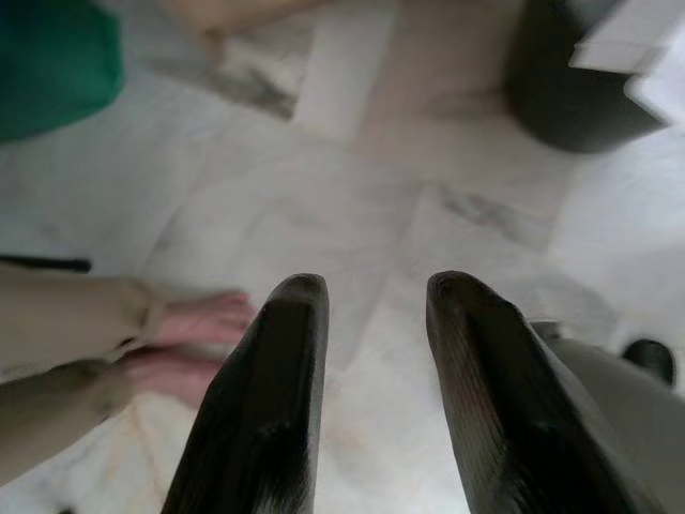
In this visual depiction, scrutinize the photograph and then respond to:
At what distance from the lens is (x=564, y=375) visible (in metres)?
0.07

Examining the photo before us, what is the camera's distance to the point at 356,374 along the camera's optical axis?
660 millimetres

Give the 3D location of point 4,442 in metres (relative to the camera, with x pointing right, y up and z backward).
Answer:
(-0.358, -0.199, -0.452)

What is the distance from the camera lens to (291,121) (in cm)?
71.1

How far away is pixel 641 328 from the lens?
61.3cm

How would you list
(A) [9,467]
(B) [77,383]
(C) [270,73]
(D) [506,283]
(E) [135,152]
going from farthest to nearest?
(E) [135,152] > (C) [270,73] > (D) [506,283] > (B) [77,383] > (A) [9,467]

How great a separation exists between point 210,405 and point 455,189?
644 millimetres

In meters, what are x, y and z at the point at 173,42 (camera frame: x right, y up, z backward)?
(-0.325, 0.400, -0.813)

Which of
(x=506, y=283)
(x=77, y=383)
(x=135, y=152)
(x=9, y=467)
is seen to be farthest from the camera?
(x=135, y=152)

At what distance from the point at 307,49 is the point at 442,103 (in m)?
0.24

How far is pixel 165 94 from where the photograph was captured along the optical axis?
0.82 m

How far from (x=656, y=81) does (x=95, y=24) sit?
3.024 ft

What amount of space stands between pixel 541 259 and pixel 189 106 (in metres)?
0.66

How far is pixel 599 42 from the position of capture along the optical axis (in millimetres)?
359

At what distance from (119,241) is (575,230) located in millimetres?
800

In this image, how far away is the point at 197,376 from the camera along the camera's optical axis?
0.66 metres

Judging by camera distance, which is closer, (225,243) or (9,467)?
(9,467)

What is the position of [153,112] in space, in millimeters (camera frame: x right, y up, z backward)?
(-369, 270, -826)

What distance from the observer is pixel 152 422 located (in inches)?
27.91

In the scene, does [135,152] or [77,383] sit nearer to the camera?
[77,383]

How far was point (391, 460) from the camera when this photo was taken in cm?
64.5

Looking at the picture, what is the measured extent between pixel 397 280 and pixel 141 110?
0.59 meters

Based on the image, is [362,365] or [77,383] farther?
[362,365]
